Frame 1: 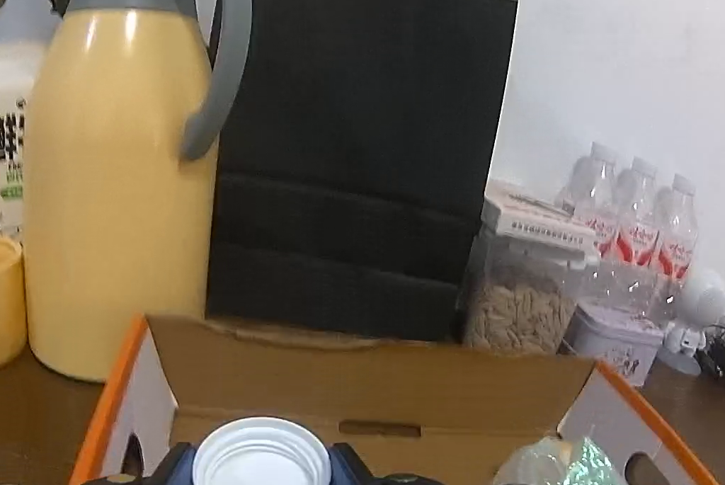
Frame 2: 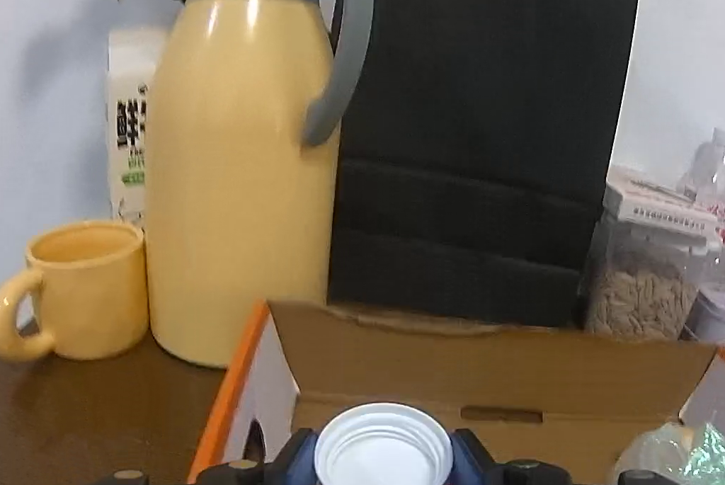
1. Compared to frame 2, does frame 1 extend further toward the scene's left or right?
Right.
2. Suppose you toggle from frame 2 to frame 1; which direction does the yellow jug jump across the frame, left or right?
Left.
